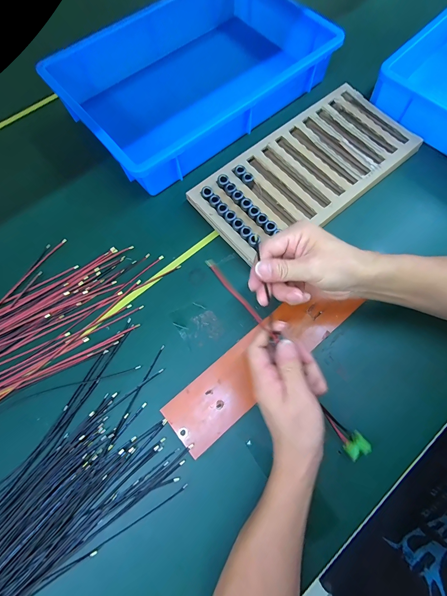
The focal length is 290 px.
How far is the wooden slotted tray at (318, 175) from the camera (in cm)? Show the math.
Endpoints: (222, 238), (395, 120)
Physical size ≈ 34.2 cm
Size in pixels = sqrt((395 - 222)^2 + (238 - 120)^2) = 209 px
Distance from the camera = focal length * physical size / size in pixels = 290 * 34.2 / 209 = 47.5 cm
